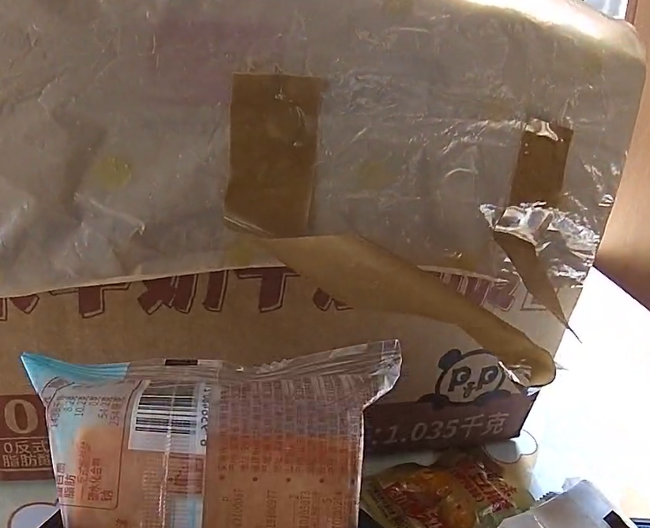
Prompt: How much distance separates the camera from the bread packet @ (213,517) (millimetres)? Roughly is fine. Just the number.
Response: 119

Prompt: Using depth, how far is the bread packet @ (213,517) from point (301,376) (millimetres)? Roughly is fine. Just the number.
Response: 41

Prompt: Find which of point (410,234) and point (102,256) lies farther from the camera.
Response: point (410,234)

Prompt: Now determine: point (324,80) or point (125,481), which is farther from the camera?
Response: point (324,80)

